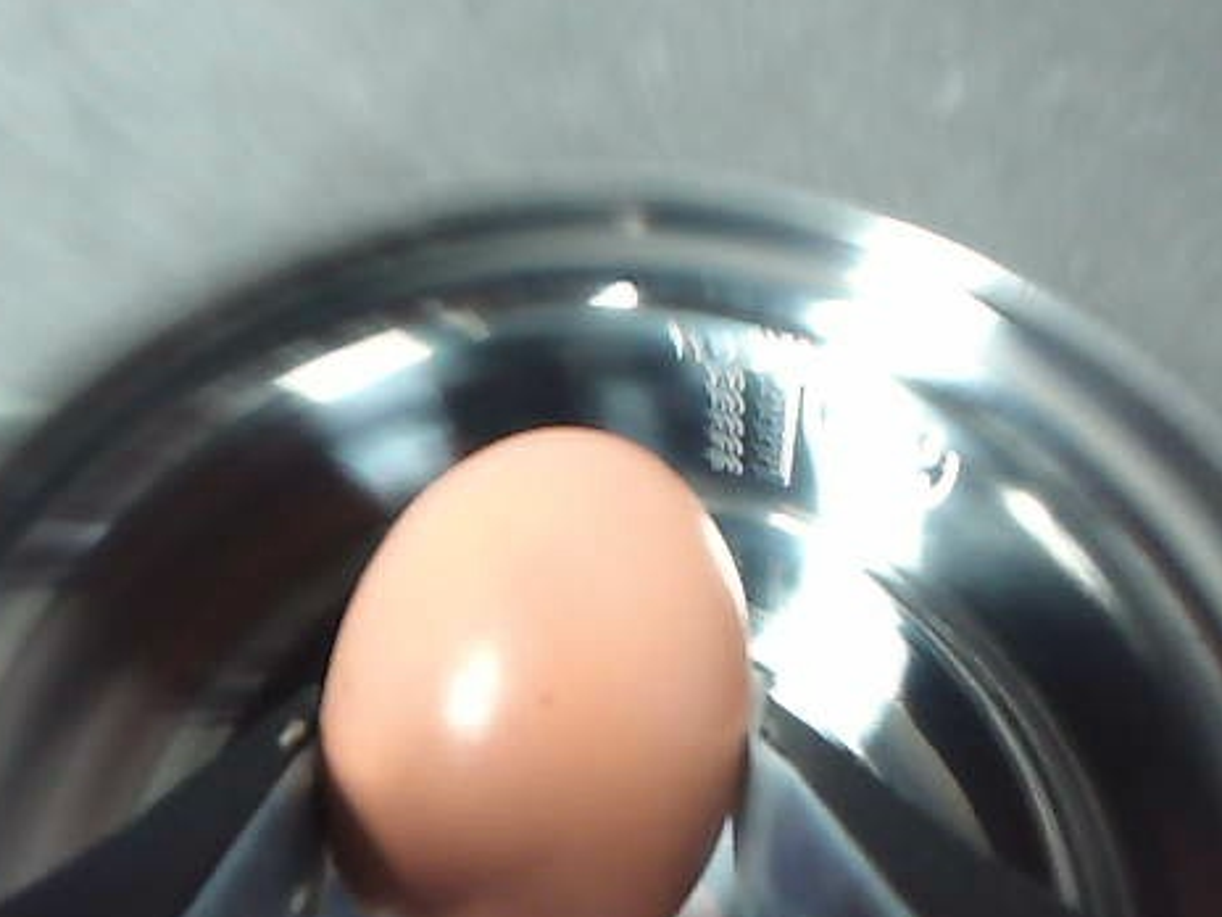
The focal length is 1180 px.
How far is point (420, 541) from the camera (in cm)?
11.5
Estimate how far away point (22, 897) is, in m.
0.09
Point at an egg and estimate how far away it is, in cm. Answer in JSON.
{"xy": [538, 715], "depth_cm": 10.0}
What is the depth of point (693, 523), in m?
0.12
